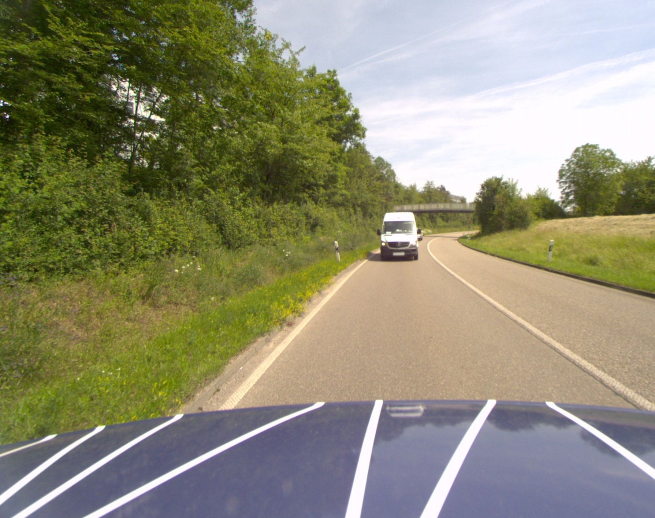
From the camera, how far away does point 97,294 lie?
6473mm

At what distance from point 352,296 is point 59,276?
18.7 feet

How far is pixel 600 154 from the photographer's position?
37858 mm

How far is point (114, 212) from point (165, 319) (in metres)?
2.67

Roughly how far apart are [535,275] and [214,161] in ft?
41.2

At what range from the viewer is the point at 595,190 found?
37.8 meters

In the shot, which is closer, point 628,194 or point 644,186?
point 644,186

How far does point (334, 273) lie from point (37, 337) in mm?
8223

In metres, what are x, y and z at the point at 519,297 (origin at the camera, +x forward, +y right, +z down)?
(7.73, 4.82, 0.96)

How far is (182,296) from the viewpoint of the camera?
7.96 metres

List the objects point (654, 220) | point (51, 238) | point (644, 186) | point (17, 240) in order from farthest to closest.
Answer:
point (644, 186) → point (654, 220) → point (51, 238) → point (17, 240)

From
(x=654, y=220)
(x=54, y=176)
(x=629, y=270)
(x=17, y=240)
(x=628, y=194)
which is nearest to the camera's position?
(x=17, y=240)

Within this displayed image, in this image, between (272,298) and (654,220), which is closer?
(272,298)

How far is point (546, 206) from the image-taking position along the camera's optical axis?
135 feet

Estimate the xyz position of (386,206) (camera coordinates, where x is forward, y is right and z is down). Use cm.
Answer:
(5615, 1055, -909)

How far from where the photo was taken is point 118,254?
7.52m

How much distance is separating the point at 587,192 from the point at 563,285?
4010 cm

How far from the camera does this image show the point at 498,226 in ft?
130

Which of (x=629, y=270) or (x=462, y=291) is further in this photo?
(x=629, y=270)

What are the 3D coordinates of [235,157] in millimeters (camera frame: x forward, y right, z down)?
(14885, -3792, -4406)

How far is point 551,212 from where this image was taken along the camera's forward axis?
41446mm

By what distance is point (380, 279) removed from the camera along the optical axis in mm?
11422

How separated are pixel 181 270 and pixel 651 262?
14725 mm
